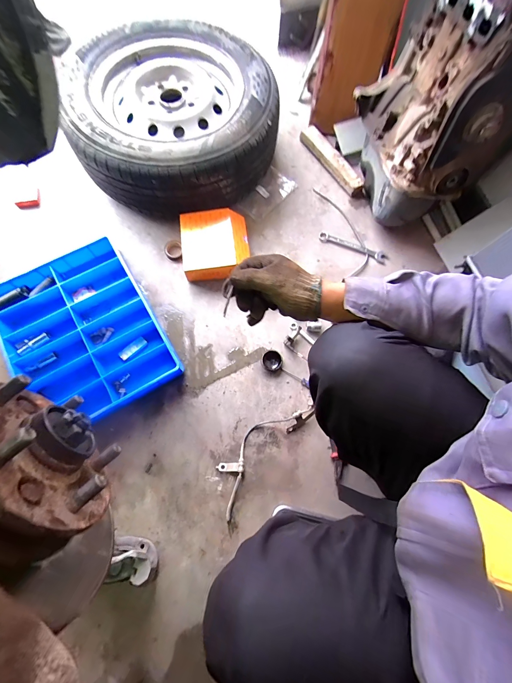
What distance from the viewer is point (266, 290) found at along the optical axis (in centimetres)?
37.9

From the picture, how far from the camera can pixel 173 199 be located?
0.795 metres

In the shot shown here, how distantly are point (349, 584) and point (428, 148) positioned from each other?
0.835 m

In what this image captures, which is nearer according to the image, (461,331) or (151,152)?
(461,331)

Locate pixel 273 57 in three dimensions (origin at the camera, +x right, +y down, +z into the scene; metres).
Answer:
(0.071, -1.161, 1.147)

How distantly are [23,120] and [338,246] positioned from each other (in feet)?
2.492

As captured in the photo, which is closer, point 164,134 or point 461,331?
point 461,331

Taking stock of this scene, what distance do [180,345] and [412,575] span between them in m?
0.644

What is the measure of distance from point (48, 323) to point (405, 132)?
40.16 inches

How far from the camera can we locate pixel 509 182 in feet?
2.287

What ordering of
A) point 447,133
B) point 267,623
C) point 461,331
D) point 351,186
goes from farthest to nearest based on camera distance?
point 351,186 → point 447,133 → point 461,331 → point 267,623

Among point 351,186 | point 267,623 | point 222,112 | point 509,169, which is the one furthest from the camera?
point 351,186

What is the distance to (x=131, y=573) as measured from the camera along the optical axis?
21.31 inches

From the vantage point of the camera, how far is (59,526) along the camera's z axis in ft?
0.691

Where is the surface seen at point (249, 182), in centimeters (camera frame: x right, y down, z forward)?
(-1.9, -46.7, 82.4)

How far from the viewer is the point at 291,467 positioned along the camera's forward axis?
2.256 ft

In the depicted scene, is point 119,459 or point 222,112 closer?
point 119,459

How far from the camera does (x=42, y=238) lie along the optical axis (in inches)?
32.51

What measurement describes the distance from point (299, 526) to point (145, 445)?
43.6 centimetres

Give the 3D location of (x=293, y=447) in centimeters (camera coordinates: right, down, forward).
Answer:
(9.4, 26.6, 70.0)

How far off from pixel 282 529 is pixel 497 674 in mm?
241

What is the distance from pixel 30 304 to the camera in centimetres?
72.1

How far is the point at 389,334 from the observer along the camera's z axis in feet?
1.195
